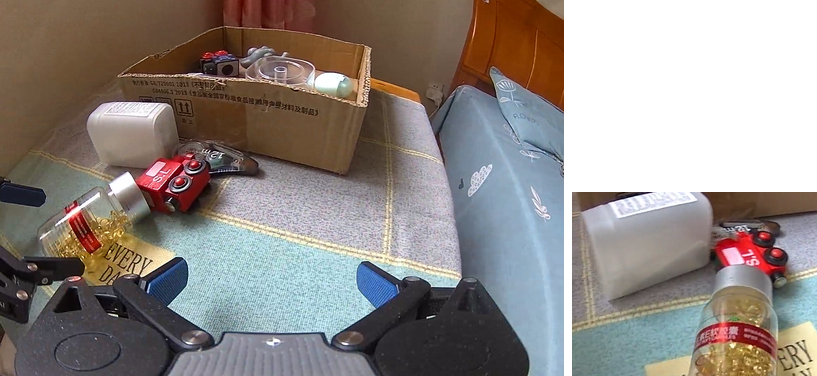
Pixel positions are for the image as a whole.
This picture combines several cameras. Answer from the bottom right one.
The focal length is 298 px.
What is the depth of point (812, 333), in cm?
19.5
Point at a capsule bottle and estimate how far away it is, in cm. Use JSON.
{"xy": [735, 355], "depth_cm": 13.6}
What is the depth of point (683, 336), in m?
0.196
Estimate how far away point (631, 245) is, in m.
0.183
